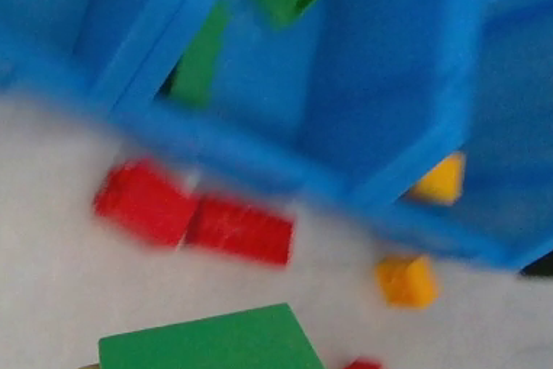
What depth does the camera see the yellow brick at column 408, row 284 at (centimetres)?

about 38.1 cm

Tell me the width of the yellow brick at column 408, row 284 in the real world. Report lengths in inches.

about 1.5 in

